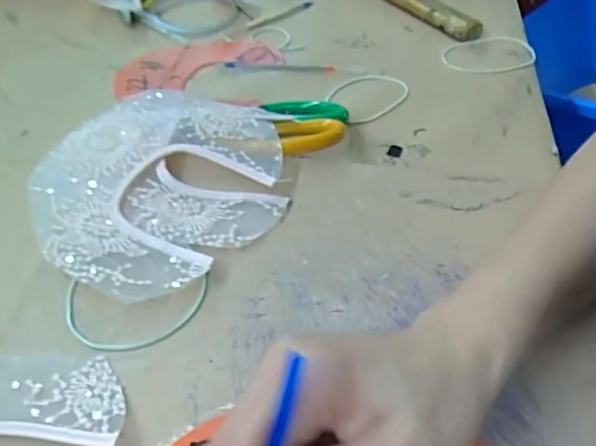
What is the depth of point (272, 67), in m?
0.49
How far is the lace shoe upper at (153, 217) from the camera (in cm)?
35.0
